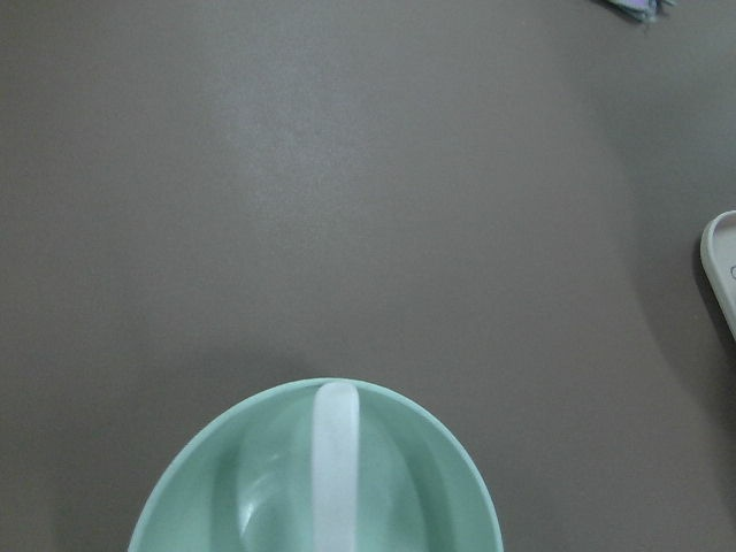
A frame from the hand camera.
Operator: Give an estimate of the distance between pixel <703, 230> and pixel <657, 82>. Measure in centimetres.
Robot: 12.2 centimetres
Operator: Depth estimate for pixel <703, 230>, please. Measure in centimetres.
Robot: 37.1 centimetres
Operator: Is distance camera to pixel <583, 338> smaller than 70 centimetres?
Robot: yes
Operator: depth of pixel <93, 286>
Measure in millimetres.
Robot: 240 millimetres
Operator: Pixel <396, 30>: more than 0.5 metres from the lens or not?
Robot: no
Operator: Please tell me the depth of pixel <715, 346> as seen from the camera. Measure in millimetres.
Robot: 343 millimetres
